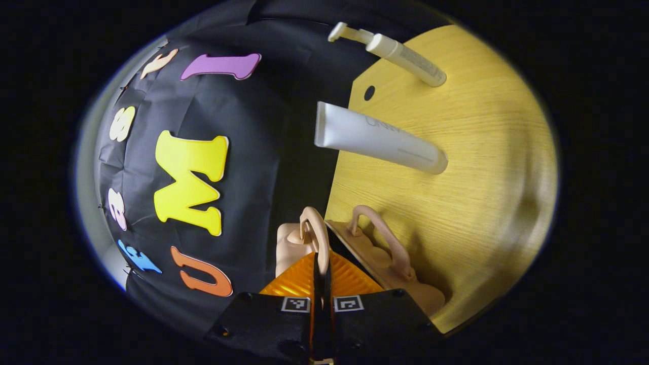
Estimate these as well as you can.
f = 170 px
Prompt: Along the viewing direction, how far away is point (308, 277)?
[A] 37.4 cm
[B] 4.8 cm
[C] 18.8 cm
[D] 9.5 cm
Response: D

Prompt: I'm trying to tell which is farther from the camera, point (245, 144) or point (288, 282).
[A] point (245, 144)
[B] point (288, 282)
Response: A

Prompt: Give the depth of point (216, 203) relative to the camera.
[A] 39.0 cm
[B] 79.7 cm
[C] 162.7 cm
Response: A

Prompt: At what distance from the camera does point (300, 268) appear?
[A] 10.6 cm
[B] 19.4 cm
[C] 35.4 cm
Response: A

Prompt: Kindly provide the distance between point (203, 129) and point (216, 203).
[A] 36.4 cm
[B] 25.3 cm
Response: B

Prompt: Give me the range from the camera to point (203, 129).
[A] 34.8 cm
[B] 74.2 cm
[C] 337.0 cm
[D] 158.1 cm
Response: A

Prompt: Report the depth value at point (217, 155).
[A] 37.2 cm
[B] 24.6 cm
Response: A

